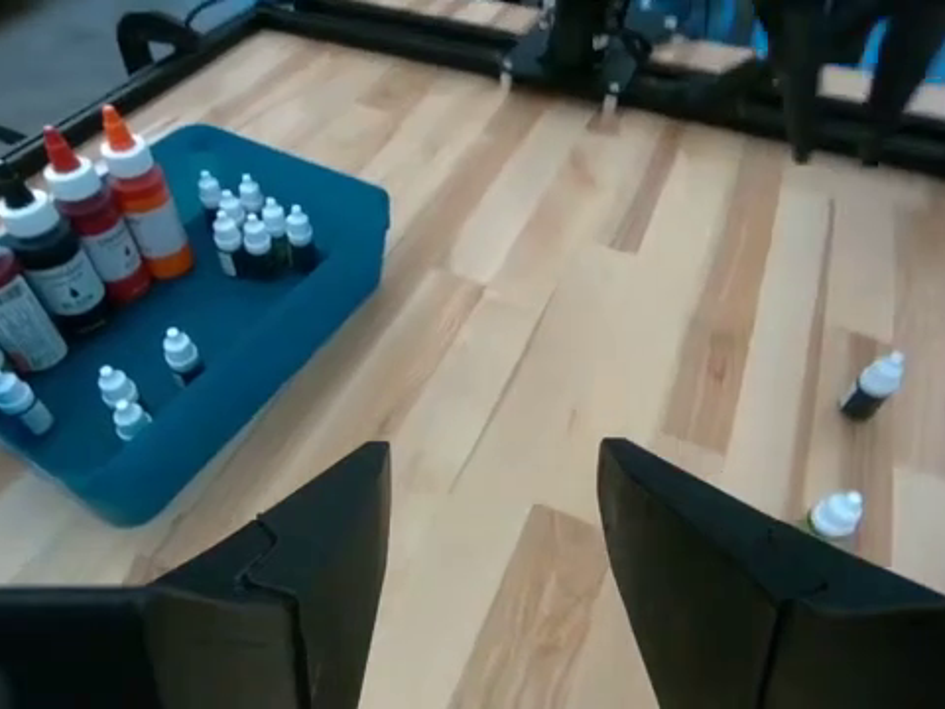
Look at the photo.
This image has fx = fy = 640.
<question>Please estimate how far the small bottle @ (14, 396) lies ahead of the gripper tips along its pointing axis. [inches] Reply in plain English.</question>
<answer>Measured along the approach axis, the fingertips are short of the small bottle @ (14, 396) by 8.6 in.</answer>
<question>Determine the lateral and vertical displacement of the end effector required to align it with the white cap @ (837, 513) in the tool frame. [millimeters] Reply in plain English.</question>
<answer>To line the gripper up with the white cap @ (837, 513) in its own frame, it should move 179 mm right and 116 mm down.</answer>
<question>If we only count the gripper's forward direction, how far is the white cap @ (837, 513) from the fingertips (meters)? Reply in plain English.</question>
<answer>Along the gripper's pointing direction, the white cap @ (837, 513) lies ahead of the fingertips by 0.163 m.</answer>
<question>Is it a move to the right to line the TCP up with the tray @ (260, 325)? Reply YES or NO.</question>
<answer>NO</answer>
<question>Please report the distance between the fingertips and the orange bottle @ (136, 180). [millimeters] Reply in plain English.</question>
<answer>Distance from the claw tips to the orange bottle @ (136, 180) is estimated at 376 mm.</answer>
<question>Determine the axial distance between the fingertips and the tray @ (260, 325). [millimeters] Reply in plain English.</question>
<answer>The axial distance from the jaws to the tray @ (260, 325) is 237 mm.</answer>
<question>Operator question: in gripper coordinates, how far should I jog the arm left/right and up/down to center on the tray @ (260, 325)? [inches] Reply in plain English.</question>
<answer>In gripper coordinates, pointing the fingers straight at the tray @ (260, 325) calls for a shift of 4.3 in left and 1.8 in down.</answer>
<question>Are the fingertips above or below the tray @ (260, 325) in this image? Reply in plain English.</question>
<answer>In the image, the fingertips are below the tray @ (260, 325).</answer>
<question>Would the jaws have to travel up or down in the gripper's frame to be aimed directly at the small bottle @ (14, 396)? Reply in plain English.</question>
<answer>For pointing at the small bottle @ (14, 396), the required vertical shift in the gripper's frame is down.</answer>
